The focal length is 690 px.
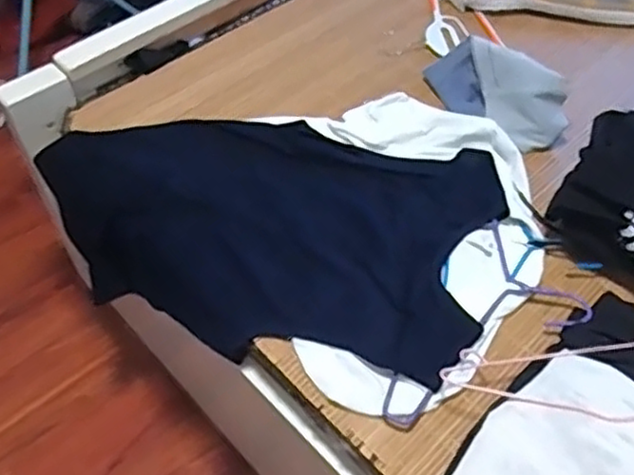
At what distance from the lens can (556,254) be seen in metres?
0.864

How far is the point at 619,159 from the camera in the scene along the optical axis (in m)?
0.837

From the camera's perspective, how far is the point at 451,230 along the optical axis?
89.6 cm

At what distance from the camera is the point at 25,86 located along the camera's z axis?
3.302ft

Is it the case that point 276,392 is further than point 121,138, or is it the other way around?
point 121,138

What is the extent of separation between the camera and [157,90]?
1056 mm

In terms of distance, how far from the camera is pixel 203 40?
1.152m

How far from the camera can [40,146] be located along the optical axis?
106.3 centimetres

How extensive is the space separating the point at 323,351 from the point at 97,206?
400 mm

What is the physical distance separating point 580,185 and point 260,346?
435 millimetres

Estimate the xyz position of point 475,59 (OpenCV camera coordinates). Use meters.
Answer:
(0.235, -0.264, 0.984)

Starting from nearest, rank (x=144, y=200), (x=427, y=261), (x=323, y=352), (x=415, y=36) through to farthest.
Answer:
(x=323, y=352), (x=427, y=261), (x=144, y=200), (x=415, y=36)

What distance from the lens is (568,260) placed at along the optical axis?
2.811 feet

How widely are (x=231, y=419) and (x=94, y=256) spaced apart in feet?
1.296

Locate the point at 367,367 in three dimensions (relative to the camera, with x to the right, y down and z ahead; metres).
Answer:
(0.056, 0.141, 0.774)

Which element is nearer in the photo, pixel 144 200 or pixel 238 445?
pixel 144 200

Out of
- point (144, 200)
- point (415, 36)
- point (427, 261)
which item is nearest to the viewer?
point (427, 261)

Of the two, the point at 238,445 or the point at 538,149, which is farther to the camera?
the point at 238,445

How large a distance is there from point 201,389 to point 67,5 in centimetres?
114.5

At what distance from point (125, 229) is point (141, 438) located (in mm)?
407

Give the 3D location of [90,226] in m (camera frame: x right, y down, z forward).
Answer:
(-0.313, -0.018, 0.968)

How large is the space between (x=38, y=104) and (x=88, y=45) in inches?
4.60

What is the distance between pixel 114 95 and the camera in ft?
3.447
